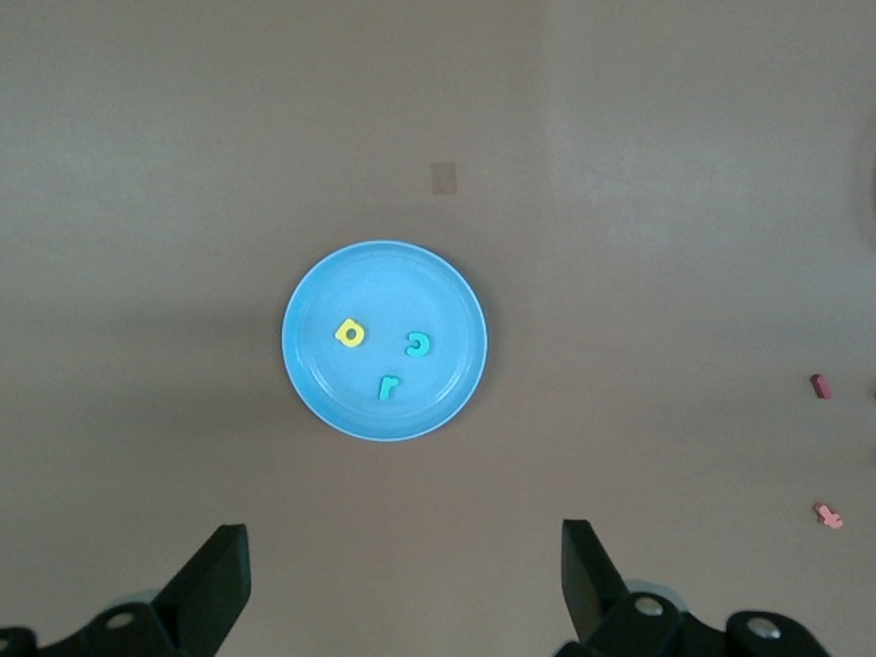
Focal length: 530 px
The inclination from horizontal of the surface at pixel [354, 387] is 3°.
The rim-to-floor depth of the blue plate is 1.8 cm.
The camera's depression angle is 81°.
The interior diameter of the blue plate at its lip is 18.7 cm.
